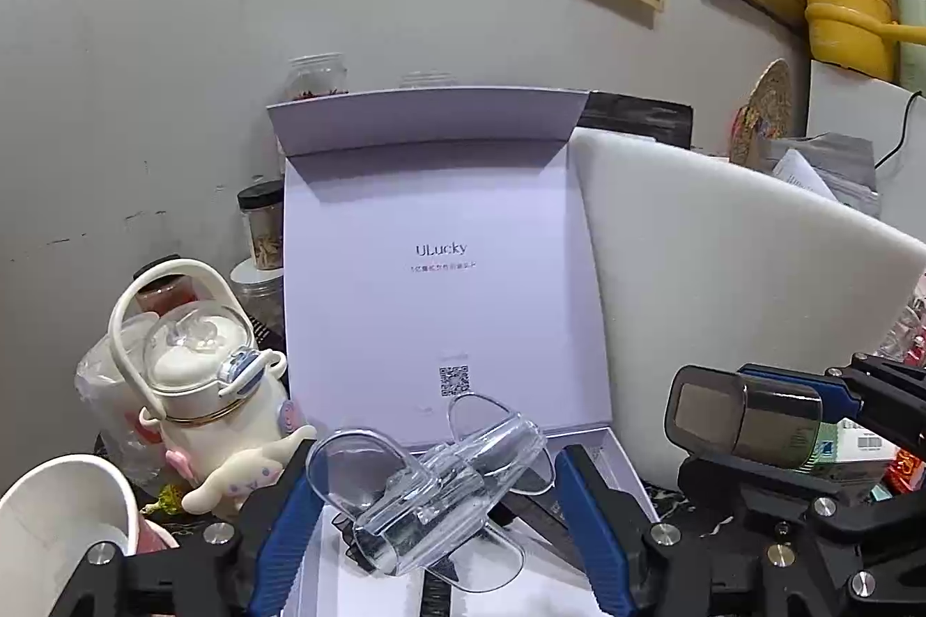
Q1. Planning a pinch grasp on the box lid near (x=441, y=263): how wide is it? Roughly is fine. Reply in plain English.
A1. Edge to edge, the box lid near (x=441, y=263) spans 0.22 m.

Q2. Looking at this photo, what's the depth of the cream character kettle near (x=228, y=423)? Roughly is fine. Reply in plain English.
A2. Measured from the camera, the cream character kettle near (x=228, y=423) is 0.23 m away.

Q3. What depth would a depth sensor at the camera report for the box lid near (x=441, y=263)? Roughly is fine. Reply in plain English.
A3. Relative to the camera, the box lid near (x=441, y=263) sits at a depth of 0.29 m.

Q4. Compute the depth of the large white foam block near (x=724, y=266) in camera coordinates. Roughly is fine. Reply in plain English.
A4. The estimated depth of the large white foam block near (x=724, y=266) from the camera is 0.22 m.

